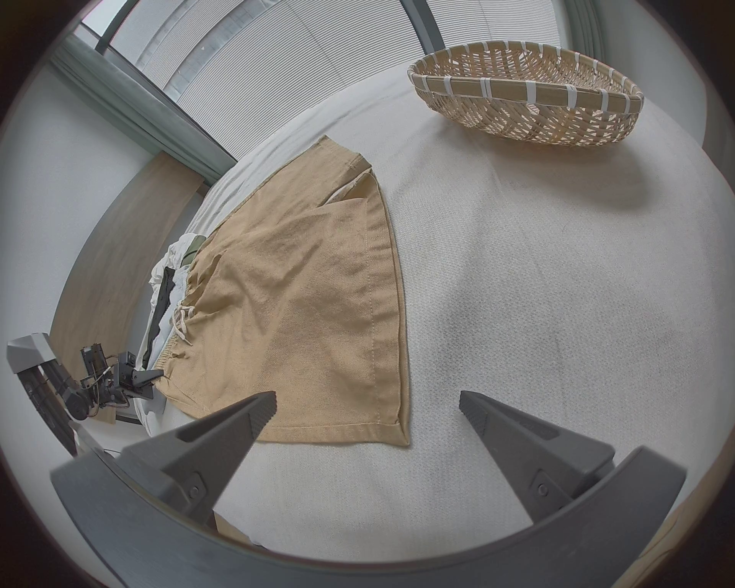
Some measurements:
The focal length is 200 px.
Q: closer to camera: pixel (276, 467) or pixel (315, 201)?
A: Pixel (276, 467)
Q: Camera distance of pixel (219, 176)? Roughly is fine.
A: About 102 cm
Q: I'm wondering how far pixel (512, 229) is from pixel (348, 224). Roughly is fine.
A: About 14 cm
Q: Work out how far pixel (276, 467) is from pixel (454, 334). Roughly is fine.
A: About 18 cm
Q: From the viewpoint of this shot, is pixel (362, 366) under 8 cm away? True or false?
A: False
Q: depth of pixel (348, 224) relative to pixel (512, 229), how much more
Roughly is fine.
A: About 6 cm
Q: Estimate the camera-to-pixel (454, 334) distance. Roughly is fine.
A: About 11 cm
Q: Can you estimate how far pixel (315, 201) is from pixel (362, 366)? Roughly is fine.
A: About 23 cm
